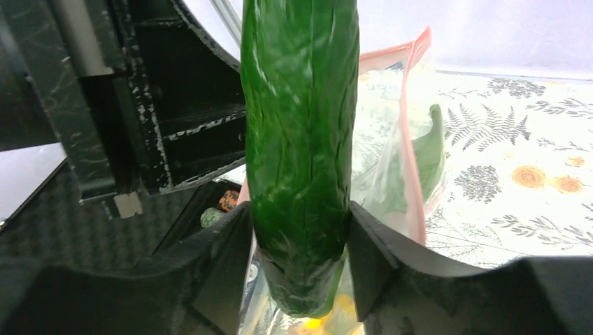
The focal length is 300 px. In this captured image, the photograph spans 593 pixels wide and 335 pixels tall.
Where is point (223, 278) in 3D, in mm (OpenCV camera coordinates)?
(-23, 33, 92)

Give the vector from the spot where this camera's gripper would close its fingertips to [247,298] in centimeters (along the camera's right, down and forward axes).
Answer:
(-7.2, 16.2, 27.7)

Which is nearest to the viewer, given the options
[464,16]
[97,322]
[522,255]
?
[97,322]

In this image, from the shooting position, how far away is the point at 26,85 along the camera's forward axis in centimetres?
8.8

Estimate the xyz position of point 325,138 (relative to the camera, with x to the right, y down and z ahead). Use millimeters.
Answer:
(9, -11, 101)

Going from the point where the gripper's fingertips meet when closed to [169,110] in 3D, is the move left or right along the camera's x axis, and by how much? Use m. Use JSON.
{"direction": "left", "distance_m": 0.050}

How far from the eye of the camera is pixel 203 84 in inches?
4.80

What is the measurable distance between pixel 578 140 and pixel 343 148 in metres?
0.469

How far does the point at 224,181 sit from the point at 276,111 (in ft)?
1.618

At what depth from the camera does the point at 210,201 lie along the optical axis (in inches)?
21.89

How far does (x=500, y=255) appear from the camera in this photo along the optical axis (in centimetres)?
36.6

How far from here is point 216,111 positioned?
13.0cm

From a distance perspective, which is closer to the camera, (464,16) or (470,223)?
(470,223)

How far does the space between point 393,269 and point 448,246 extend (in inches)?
14.70

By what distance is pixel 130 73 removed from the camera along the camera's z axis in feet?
0.308

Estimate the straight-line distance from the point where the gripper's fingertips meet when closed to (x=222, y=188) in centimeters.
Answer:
43.9

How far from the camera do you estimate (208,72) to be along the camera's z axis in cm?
12.0

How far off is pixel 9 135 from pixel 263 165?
8.0 cm

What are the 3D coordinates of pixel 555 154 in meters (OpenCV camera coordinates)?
(0.348, -0.022, 0.406)

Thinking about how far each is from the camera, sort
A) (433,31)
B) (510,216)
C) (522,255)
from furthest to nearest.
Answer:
1. (433,31)
2. (510,216)
3. (522,255)

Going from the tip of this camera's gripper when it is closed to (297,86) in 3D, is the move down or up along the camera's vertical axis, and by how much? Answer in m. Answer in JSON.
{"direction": "up", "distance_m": 0.044}

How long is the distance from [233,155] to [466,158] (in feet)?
1.367

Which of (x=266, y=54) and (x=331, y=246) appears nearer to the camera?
(x=266, y=54)

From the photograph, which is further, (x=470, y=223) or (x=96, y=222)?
(x=96, y=222)

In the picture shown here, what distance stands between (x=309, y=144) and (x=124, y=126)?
0.065 m

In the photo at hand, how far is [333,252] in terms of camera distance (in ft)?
0.419

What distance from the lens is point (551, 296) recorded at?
0.031 metres
